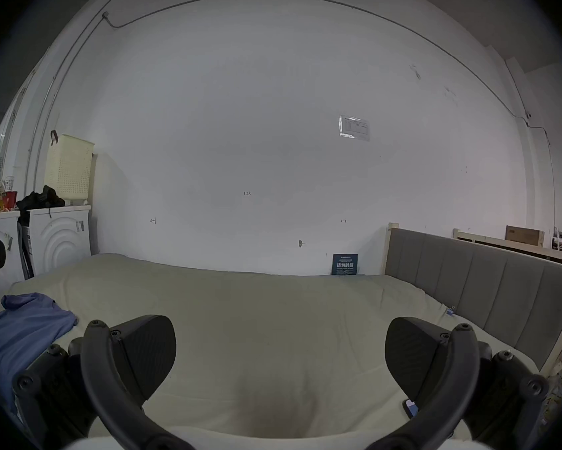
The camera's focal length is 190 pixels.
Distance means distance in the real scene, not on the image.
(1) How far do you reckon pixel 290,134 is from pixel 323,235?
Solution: approx. 66.5 cm
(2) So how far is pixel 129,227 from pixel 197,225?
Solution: approx. 56.3 cm
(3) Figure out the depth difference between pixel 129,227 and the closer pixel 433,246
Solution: approx. 37.8 cm
